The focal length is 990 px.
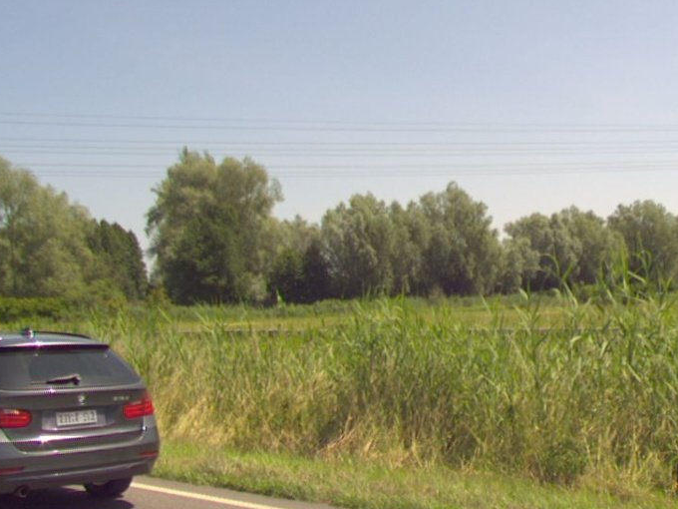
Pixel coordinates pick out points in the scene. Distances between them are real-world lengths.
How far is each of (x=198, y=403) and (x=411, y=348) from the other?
4265mm

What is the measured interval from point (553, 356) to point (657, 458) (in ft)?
6.75

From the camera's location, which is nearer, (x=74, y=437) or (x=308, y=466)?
(x=74, y=437)

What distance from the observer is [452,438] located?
10694mm

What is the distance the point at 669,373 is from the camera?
30.5 feet

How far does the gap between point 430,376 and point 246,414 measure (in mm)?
4268

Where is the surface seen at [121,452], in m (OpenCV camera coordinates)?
(-1.36, 1.22, 6.33)

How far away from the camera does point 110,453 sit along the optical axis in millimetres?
6354

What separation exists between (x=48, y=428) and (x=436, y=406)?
18.1 feet

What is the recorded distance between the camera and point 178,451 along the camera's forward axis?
6.66 metres

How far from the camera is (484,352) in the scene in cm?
1109

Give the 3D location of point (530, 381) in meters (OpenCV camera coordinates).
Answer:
(1.99, 1.27, 10.08)

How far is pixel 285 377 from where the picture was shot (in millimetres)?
13106

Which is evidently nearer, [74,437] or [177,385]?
[74,437]

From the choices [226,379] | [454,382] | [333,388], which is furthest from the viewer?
[333,388]

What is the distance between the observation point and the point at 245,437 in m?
7.11

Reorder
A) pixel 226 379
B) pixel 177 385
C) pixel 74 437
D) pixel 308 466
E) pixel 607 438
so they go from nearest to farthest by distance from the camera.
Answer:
pixel 74 437
pixel 177 385
pixel 226 379
pixel 607 438
pixel 308 466

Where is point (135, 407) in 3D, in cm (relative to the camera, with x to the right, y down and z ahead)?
(-130, 97, 650)

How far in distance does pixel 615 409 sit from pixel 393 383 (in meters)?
2.59

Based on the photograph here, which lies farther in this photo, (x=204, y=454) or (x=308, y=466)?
(x=308, y=466)

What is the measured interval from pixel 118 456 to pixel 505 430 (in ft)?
17.1

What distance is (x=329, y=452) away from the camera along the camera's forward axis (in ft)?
35.1

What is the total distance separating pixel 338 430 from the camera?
1122 centimetres
